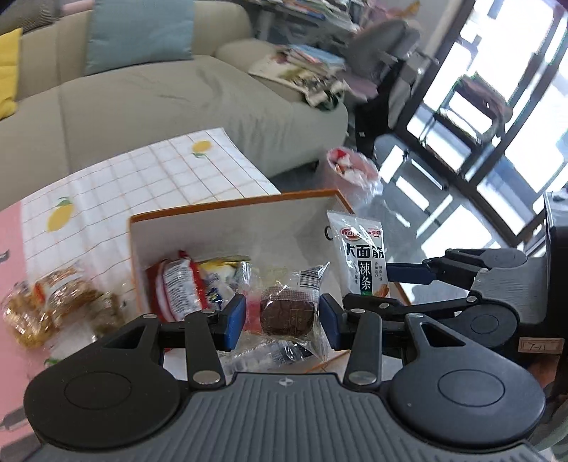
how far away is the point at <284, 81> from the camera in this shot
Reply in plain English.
The point at <284, 81> appears at a camera distance of 882 mm.
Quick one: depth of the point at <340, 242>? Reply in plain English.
The point at <340, 242> lies at roughly 223 mm from the camera.
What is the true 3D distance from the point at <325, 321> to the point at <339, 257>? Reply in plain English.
Measured point to point, the point at <325, 321> and the point at <339, 257> are 104 mm apart.
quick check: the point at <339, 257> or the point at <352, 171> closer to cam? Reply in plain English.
Between the point at <339, 257> and the point at <352, 171>, the one closer to the camera is the point at <339, 257>.
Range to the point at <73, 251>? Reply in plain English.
Along the camera's viewing axis, the point at <73, 251> is 314 mm out.
